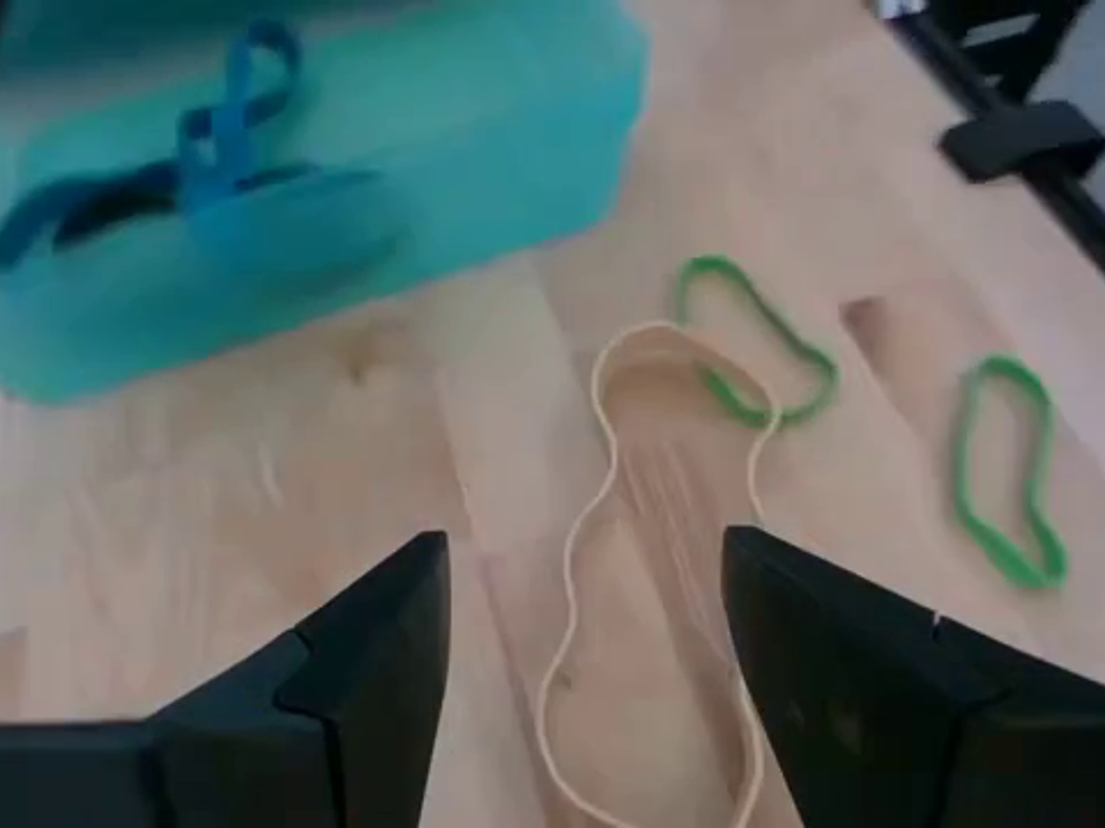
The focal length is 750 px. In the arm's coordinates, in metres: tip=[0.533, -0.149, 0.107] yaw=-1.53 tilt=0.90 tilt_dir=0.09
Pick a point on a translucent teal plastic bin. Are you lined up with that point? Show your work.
Translucent teal plastic bin: pixel (410, 123)
Going straight down, the gripper lands at: (577, 703)
Gap right in the picture: about -0.060 m
Gap up in the picture: about 0.239 m
Picture right, in the arm's axes = (cos(yaw), sin(yaw)) = (cos(-1.53), sin(-1.53)) = (0.041, -0.999)
Picture up, in the arm's axes = (-sin(yaw), cos(yaw)) = (0.999, 0.041)
Move = gap right * picture right + gap up * picture up = -0.060 * (0.041, -0.999) + 0.239 * (0.999, 0.041) = (0.236, 0.070) m
New position = tip + move = (0.533, -0.149) + (0.236, 0.070) = (0.769, -0.079) m
Length of the move = sqrt(0.236^2 + 0.070^2) = 0.246 m
Lined up (within 0.02 m)? 0.246 >= 0.02, so no
